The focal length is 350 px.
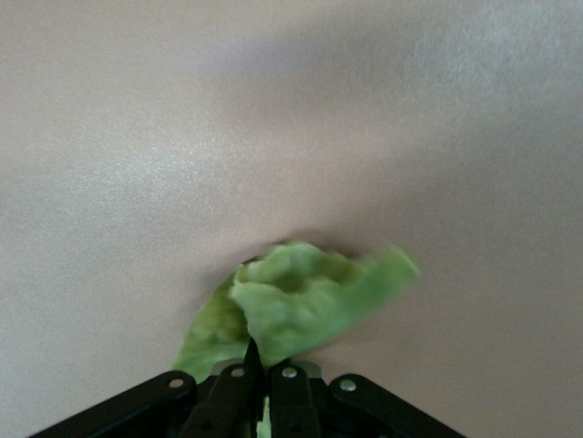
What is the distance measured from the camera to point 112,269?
15.3cm

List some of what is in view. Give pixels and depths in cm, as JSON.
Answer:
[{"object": "crinkled lettuce", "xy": [314, 300], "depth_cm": 13.2}]

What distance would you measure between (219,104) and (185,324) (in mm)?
96

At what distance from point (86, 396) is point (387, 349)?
5.79 inches

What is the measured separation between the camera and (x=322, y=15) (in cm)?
12.5

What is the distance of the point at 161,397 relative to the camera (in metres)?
0.10

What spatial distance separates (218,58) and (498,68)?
10.4 centimetres

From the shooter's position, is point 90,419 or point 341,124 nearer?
point 90,419

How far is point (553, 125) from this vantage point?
0.440ft

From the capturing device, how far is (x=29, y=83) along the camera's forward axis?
0.13 m

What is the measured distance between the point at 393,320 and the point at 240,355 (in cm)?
6.9

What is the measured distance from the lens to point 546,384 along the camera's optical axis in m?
0.17

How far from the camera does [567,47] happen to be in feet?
0.42

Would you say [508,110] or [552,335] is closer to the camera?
[508,110]

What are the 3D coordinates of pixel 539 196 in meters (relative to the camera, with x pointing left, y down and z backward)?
(-0.099, -0.011, -0.141)

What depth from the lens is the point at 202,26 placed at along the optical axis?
0.13 metres

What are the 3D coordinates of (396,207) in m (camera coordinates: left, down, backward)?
(-0.042, -0.006, -0.143)
